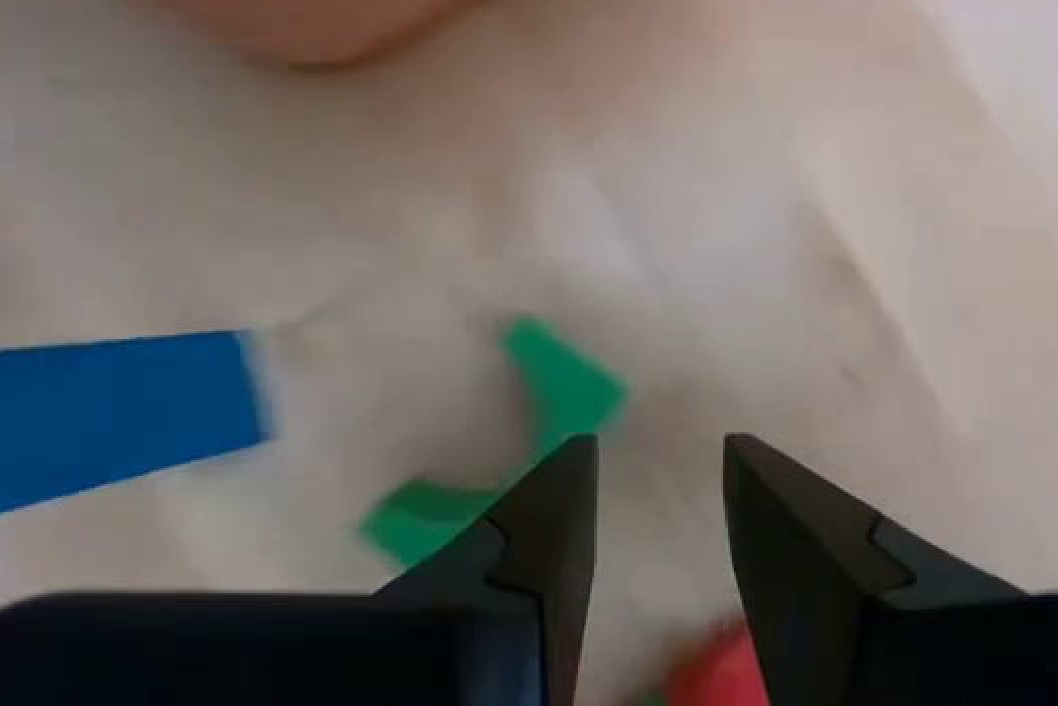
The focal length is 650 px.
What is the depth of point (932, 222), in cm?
16.2
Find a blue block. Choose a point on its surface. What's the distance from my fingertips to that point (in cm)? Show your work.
Where the fingertips would meet: at (660, 457), depth ~ 10.9 cm
Blue block: at (85, 414), depth ~ 12.7 cm
Ahead = object depth - fingertip depth = 12.7 - 10.9 = 1.8 cm
Right of the fingertips ~ -11.2 cm
Down from the fingertips ~ -0.5 cm
Total distance = sqrt(ahead**2 + right**2 + down**2) = sqrt(1.8**2 + (-11.2)**2 + (-0.5)**2) = 11.4 cm
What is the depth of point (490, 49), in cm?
16.5
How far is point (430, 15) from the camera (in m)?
0.163
